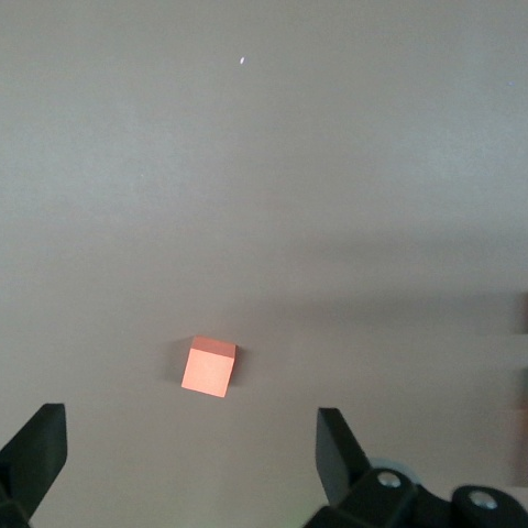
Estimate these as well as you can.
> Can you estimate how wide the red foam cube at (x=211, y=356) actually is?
6.1 centimetres
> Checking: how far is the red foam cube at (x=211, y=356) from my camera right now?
58.6 centimetres
